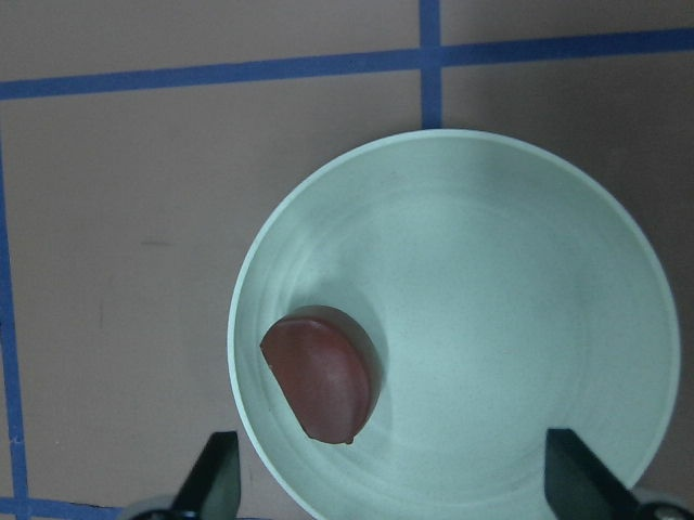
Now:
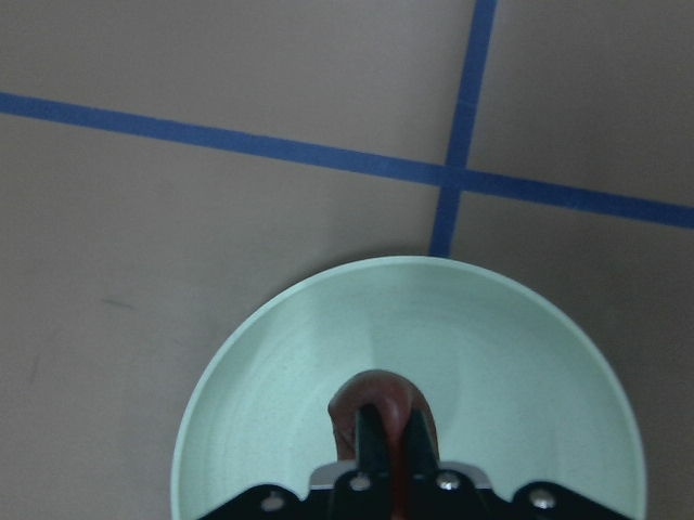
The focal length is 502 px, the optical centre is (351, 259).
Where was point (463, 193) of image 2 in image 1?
[443, 69]
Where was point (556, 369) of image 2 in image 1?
[566, 216]
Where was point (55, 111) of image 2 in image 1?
[66, 86]
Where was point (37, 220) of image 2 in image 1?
[73, 186]
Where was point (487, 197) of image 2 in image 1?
[468, 67]
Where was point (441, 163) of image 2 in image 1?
[416, 45]
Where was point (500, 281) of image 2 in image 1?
[489, 138]
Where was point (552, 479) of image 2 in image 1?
[586, 326]
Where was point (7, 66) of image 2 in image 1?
[17, 57]
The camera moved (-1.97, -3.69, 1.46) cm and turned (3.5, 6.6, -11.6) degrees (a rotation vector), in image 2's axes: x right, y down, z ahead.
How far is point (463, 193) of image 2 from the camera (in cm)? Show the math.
In image 1: (443, 69)
Lens distortion: small
Without the rotation = (443, 69) rotated by (-3.5, -6.6, 11.6) degrees = (415, 122)
Parallax in y = 122 - 193 = -71 px
Pixels from centre = 122 - 259 = -137 px
Depth = (focal length · move down - pixels from centre · move ahead) / parallax = (502 · (-3.69) - (-137) · 1.46) / (-71) = (-1852.38 - (-200.02)) / (-71) = -1652.36 / (-71) = 23.3 cm
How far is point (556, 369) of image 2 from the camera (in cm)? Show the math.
In image 1: (566, 216)
Lens distortion: small
Without the rotation = (566, 216) rotated by (-3.5, -6.6, 11.6) degrees = (502, 284)
Parallax in y = 284 - 369 = -85 px
Pixels from centre = 284 - 259 = 25 px
Depth = (focal length · move down - pixels from centre · move ahead) / parallax = (502 · (-3.69) - 25 · 1.46) / (-85) = (-1852.38 - 36.5) / (-85) = -1888.88 / (-85) = 22.2 cm
